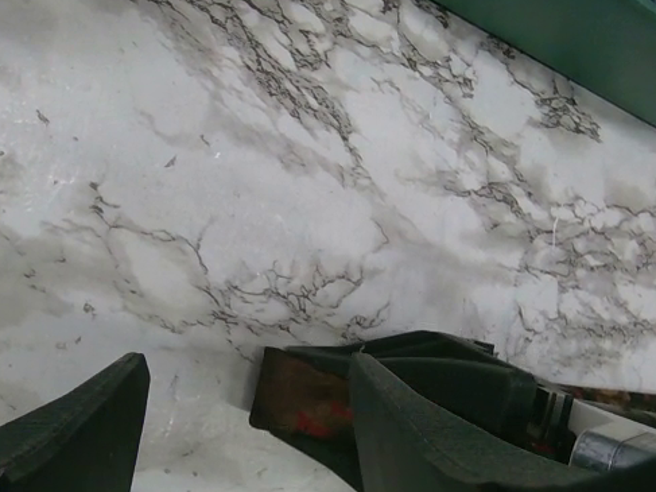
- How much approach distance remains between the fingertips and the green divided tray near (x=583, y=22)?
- 7.9 in
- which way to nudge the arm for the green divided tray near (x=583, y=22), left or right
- Right
